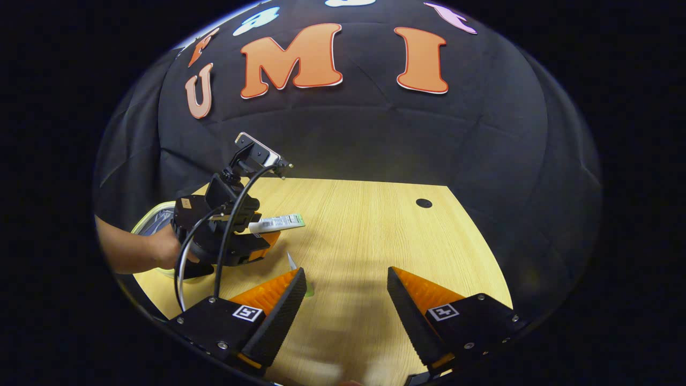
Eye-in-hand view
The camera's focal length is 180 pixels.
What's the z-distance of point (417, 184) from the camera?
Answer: The distance between the lens and point (417, 184) is 60.4 cm.
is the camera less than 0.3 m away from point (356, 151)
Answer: No
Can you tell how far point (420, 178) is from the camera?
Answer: The camera is separated from point (420, 178) by 58.4 cm.
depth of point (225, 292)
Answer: Point (225, 292) lies at roughly 24.4 cm from the camera.
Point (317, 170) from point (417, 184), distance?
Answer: Straight-line distance, point (317, 170) to point (417, 184): 38.3 cm.
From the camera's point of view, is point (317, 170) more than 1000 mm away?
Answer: No
